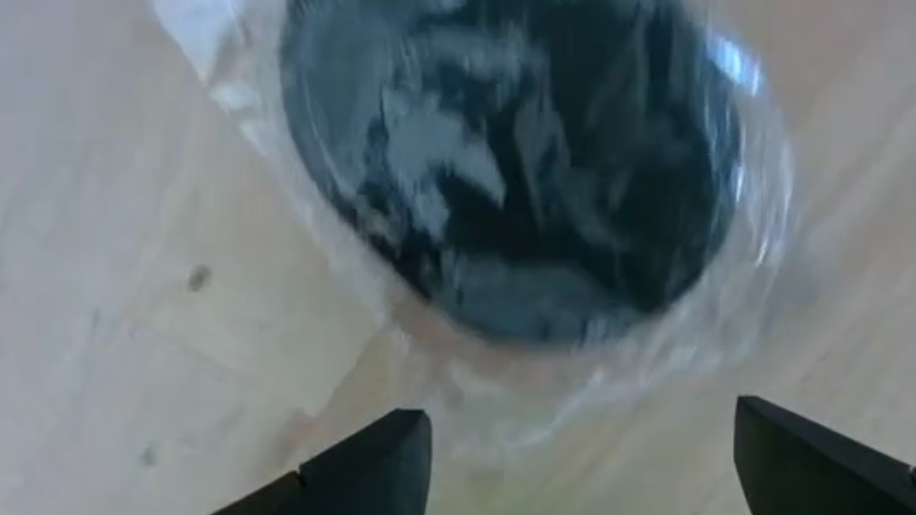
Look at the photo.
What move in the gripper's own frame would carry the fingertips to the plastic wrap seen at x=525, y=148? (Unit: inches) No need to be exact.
Left 0 in, up 2 in, forward 1 in.
